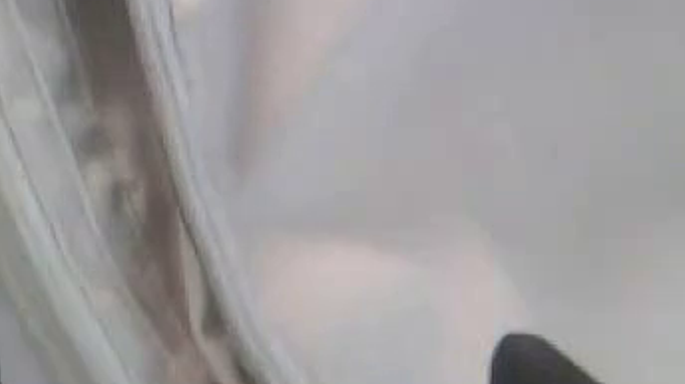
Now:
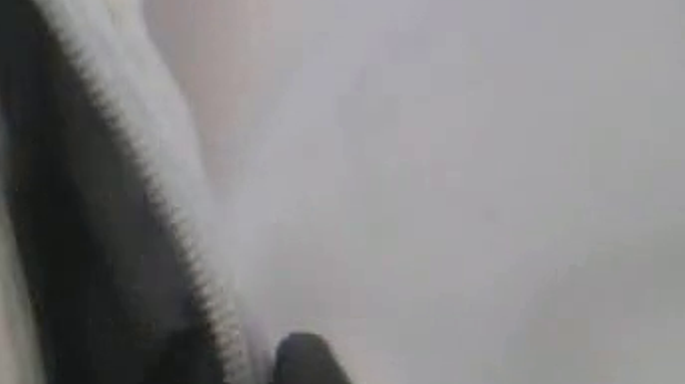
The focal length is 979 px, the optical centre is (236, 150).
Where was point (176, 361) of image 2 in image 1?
on the gripper
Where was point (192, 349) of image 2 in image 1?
on the gripper
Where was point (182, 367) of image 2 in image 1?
on the gripper
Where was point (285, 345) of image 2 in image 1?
on the gripper
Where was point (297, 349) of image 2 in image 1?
on the gripper
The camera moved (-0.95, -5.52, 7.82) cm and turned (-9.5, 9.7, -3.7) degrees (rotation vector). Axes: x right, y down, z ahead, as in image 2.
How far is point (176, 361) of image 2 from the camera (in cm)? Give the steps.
In image 1: it moves with the camera, so can't triangulate
Depth by eye ≈ 10.6 cm
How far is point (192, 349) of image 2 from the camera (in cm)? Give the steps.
In image 1: it moves with the camera, so can't triangulate
Depth by eye ≈ 10.8 cm
